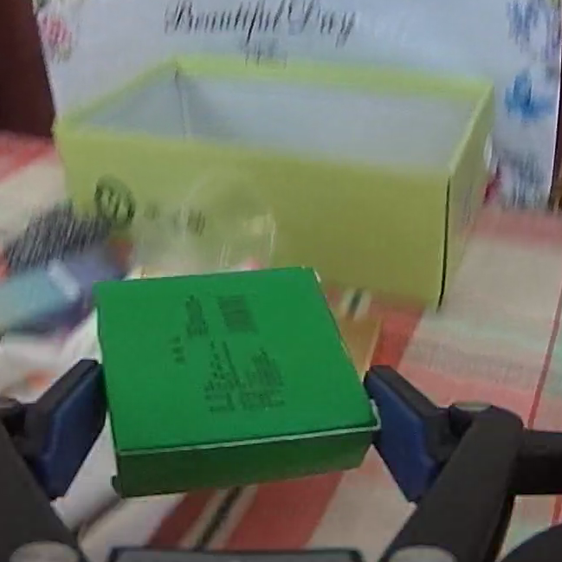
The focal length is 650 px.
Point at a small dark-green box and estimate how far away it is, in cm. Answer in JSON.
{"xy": [232, 382], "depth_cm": 12.5}
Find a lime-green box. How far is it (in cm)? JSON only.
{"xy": [367, 167], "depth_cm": 33.5}
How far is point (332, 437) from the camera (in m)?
0.117
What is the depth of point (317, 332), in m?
0.136
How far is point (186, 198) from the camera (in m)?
0.413
